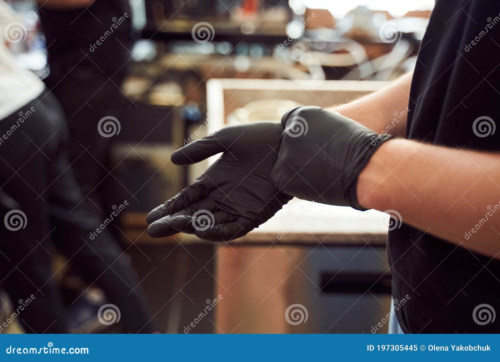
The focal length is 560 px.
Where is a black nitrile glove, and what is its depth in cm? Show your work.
Pixel: (225, 186)
Edges: (153, 237), (282, 130)
Span in the image = sqrt((282 - 153)^2 + (237 - 130)^2) = 168 px
Actual span: about 16.0 cm
Distance from the camera = focal length * actual span / span in the image = 560 * 16.0 / 168 = 53.3 cm
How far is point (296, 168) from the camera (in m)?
0.492
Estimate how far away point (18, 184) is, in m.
0.750
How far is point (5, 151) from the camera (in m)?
0.722
